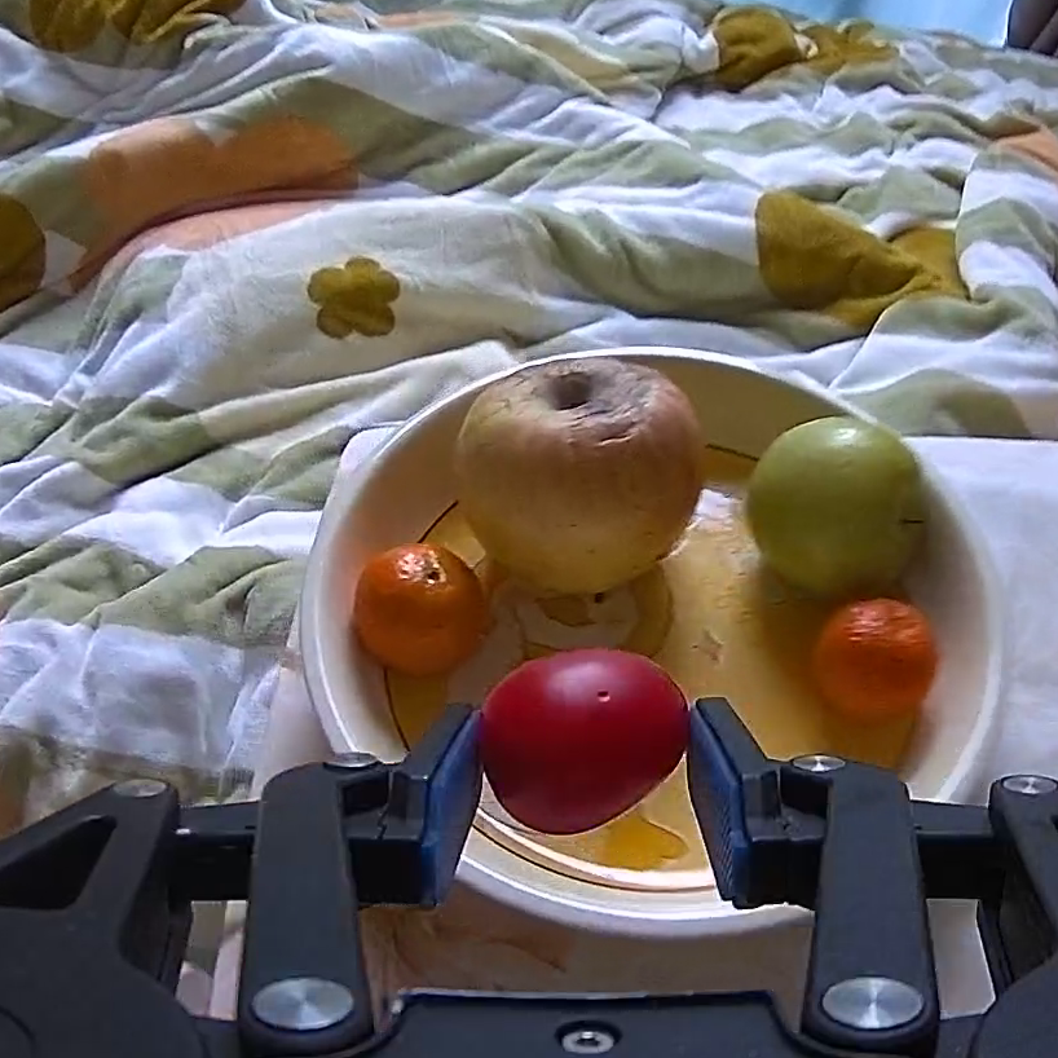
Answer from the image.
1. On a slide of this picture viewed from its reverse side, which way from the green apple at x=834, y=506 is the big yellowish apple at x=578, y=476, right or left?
Right.
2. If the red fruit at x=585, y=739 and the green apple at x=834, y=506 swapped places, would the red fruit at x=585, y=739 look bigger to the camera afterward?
No.
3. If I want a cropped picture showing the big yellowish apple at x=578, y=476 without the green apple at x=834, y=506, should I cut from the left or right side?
Right.
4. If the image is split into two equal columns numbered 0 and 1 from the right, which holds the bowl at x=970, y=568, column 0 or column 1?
Column 0.
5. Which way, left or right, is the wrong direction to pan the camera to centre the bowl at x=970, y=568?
Left.
